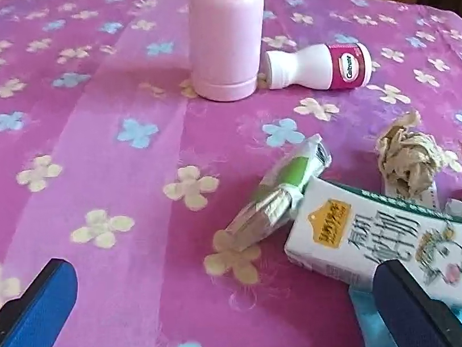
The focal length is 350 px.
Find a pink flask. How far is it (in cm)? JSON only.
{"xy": [227, 17], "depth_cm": 28.0}
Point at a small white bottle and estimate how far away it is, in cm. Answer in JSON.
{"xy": [317, 68], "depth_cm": 33.5}
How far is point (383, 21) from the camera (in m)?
0.55
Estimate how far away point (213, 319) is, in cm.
18.9
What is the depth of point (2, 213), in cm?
23.4
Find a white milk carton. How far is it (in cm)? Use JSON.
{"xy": [383, 239], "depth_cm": 17.2}
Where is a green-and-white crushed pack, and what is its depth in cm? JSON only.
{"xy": [281, 193], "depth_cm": 19.5}
